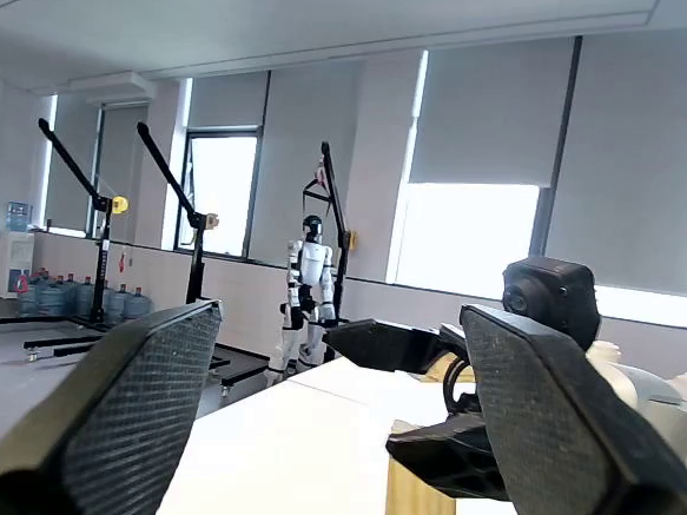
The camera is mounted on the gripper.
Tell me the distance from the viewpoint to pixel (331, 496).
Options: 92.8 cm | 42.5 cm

42.5 cm

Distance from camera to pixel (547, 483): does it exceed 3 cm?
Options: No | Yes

Yes

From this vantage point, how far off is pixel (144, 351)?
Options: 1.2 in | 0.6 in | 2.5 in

2.5 in

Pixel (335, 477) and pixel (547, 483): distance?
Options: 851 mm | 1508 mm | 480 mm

480 mm

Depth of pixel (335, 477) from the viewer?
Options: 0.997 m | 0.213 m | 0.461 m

0.461 m

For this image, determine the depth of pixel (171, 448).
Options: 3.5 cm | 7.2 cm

7.2 cm

